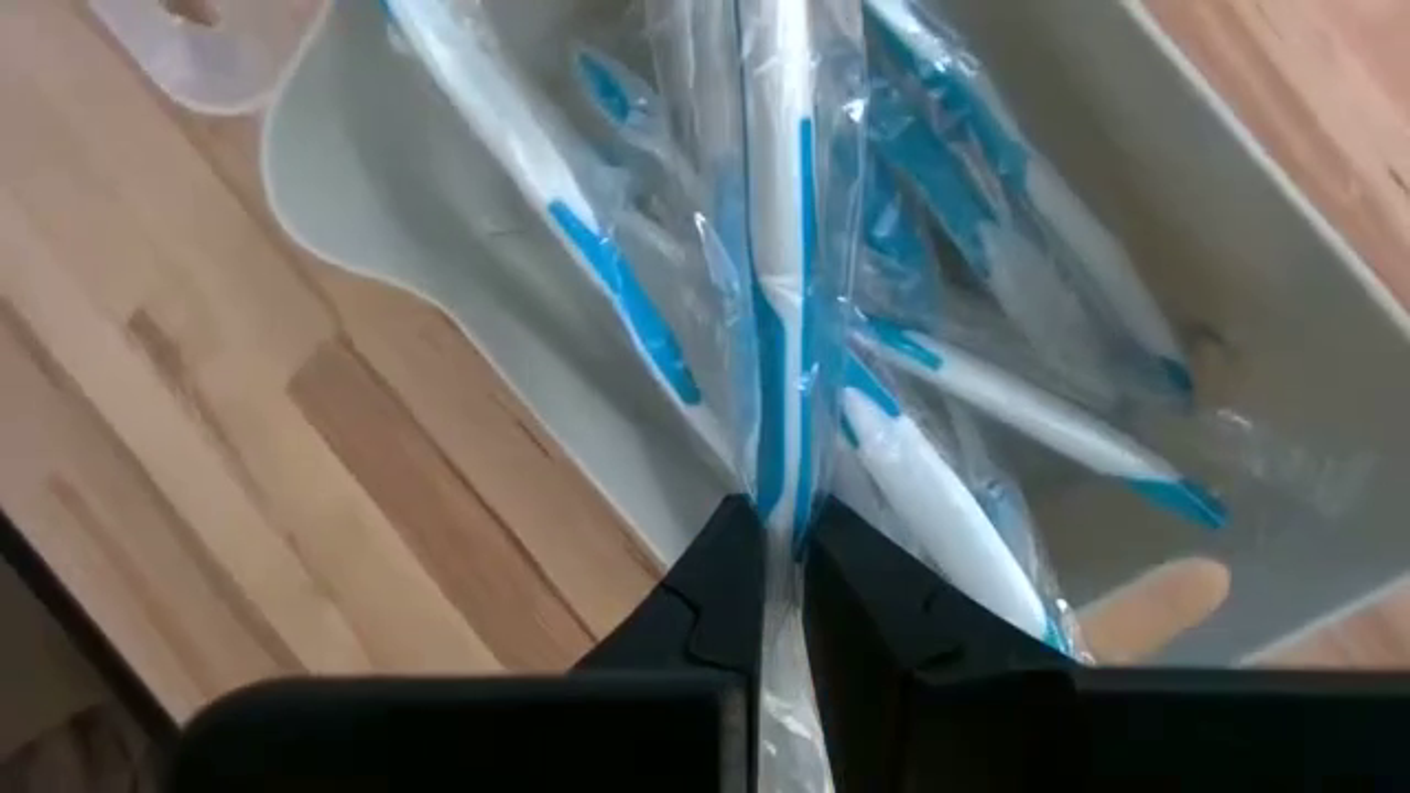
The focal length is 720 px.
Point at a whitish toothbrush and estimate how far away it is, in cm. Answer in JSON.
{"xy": [1060, 426], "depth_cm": 14.4}
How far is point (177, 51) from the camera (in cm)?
24.4
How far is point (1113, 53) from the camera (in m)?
0.166
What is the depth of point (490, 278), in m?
0.187
